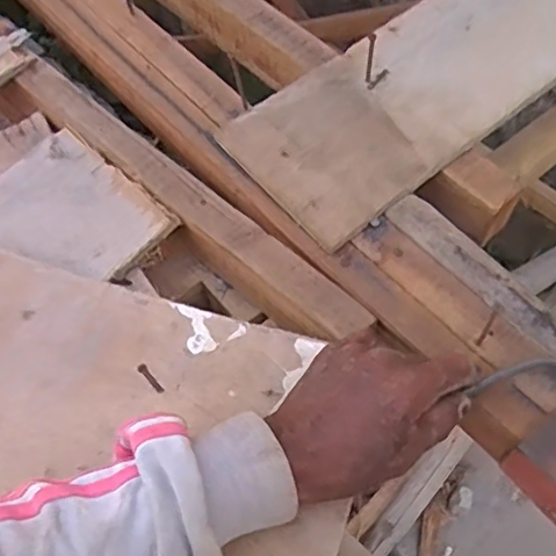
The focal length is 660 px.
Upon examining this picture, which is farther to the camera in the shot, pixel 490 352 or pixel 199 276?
pixel 199 276

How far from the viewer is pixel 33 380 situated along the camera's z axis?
45.0 cm

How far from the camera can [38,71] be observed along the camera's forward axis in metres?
0.624

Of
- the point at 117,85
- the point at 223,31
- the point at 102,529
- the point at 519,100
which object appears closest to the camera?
the point at 102,529

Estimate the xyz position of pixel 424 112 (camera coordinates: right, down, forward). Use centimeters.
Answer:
(12.0, -13.4, 54.9)

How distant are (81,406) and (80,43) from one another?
1.202 ft

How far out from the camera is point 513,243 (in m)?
1.820

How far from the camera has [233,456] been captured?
0.361 m

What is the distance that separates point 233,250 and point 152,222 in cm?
7.3

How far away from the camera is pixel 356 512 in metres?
1.295

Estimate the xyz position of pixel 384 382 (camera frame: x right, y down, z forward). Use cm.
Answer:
(6.0, 5.9, 36.8)

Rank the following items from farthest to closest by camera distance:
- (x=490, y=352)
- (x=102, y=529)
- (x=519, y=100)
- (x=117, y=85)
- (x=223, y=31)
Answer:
(x=223, y=31) > (x=117, y=85) > (x=519, y=100) > (x=490, y=352) > (x=102, y=529)

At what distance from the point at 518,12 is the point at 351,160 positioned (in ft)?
0.739

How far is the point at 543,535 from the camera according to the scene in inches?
48.93

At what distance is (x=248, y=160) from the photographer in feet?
1.768

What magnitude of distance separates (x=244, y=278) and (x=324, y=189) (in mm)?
93

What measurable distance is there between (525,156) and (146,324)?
381mm

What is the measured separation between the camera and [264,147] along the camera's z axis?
21.52 inches

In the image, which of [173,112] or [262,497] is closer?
[262,497]

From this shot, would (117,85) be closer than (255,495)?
No

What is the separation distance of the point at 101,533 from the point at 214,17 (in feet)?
1.720

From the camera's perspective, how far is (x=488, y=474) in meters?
1.335

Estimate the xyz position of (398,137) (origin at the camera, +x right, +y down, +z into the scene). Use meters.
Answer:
(0.097, -0.112, 0.539)
